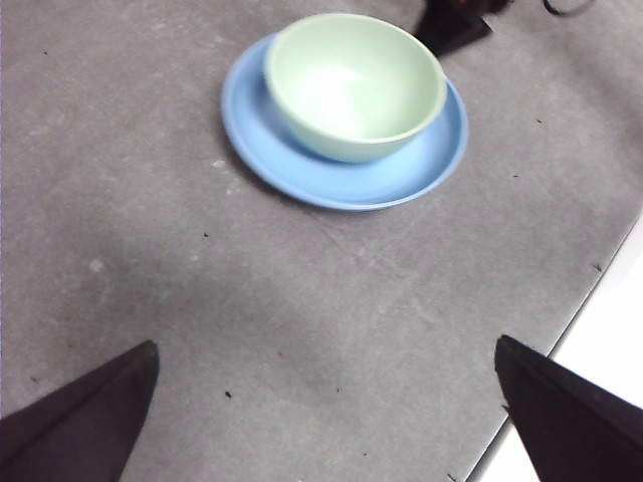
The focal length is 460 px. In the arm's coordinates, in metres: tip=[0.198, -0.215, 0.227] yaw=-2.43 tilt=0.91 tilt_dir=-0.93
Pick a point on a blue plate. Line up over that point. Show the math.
Blue plate: pixel (394, 180)
Spot straight below the gripper: (302, 450)
Error right in the picture: about 0.074 m
Error up in the picture: about 0.215 m
Picture right, in the arm's axes = (cos(yaw), sin(yaw)) = (cos(-2.43), sin(-2.43)) = (-0.757, -0.653)
Picture up, in the arm's axes = (-sin(yaw), cos(yaw)) = (0.653, -0.757)
Move = error right * picture right + error up * picture up = 0.074 * (-0.757, -0.653) + 0.215 * (0.653, -0.757) = (0.084, -0.211) m
Goal = tip + move = (0.198, -0.215) + (0.084, -0.211) = (0.282, -0.426) m
Distance to move = sqrt(0.084^2 + (-0.211)^2) = 0.227 m
Lined up before the move (within 0.02 m)? 0.227 >= 0.02, so no
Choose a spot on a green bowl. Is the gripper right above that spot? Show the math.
Green bowl: pixel (356, 85)
Spot straight below the gripper: (302, 450)
Error right in the picture: about 0.040 m
Error up in the picture: about 0.302 m
Picture right, in the arm's axes = (cos(yaw), sin(yaw)) = (cos(-2.43), sin(-2.43)) = (-0.757, -0.653)
Picture up, in the arm's axes = (-sin(yaw), cos(yaw)) = (0.653, -0.757)
Move = error right * picture right + error up * picture up = 0.040 * (-0.757, -0.653) + 0.302 * (0.653, -0.757) = (0.167, -0.255) m
Goal = tip + move = (0.198, -0.215) + (0.167, -0.255) = (0.365, -0.470) m
Distance to move = sqrt(0.167^2 + (-0.255)^2) = 0.305 m
Lined up (within 0.02 m)? 0.305 >= 0.02, so no
